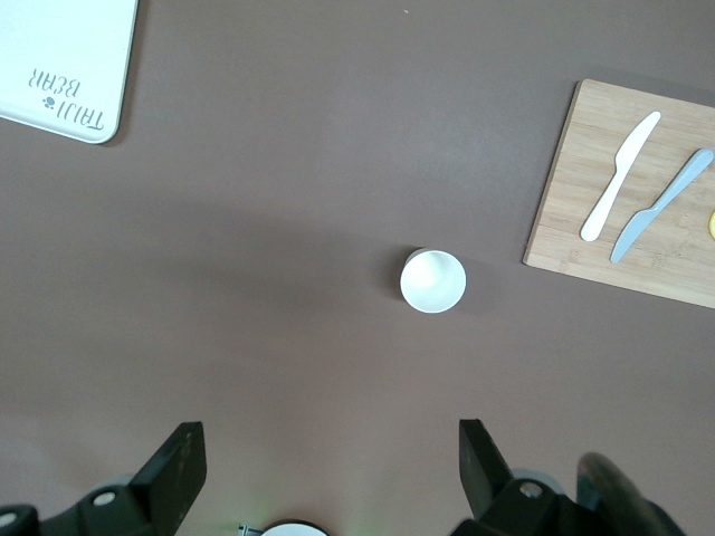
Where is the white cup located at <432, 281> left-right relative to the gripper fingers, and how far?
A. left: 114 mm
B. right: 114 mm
B.
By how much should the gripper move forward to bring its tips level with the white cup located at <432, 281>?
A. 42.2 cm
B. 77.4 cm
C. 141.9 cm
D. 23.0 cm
A.
